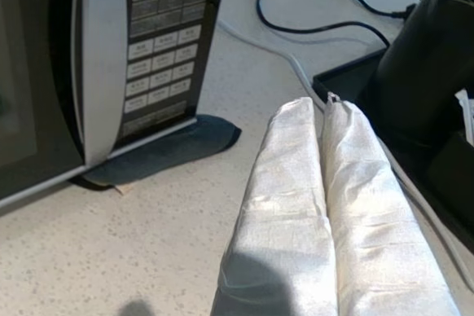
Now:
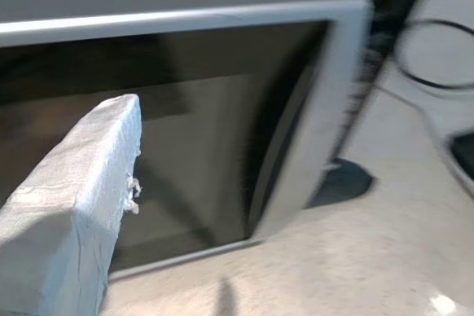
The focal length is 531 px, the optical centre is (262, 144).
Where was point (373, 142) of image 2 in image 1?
[240, 93]
